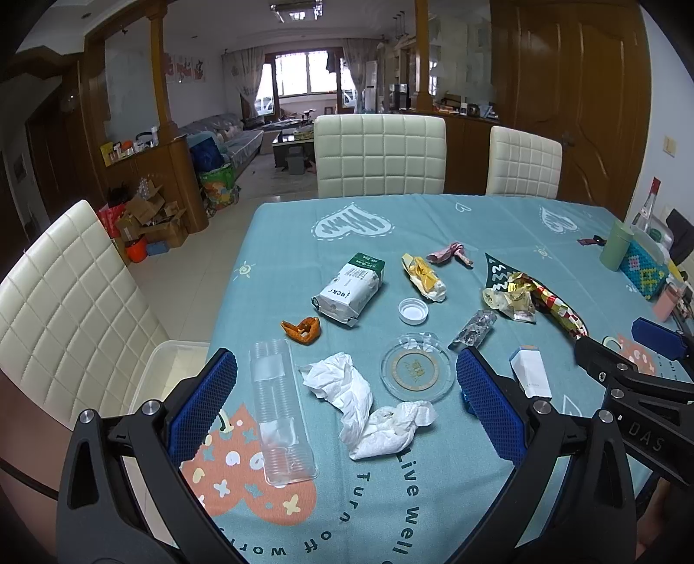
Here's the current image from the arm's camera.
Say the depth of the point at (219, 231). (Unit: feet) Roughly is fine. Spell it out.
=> Seven feet.
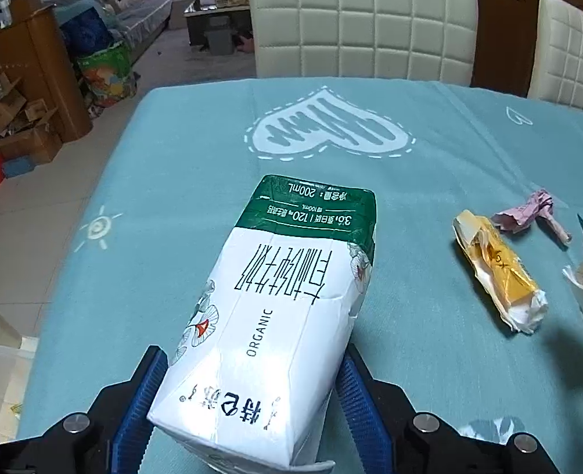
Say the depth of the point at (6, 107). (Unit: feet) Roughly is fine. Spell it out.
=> Five feet.
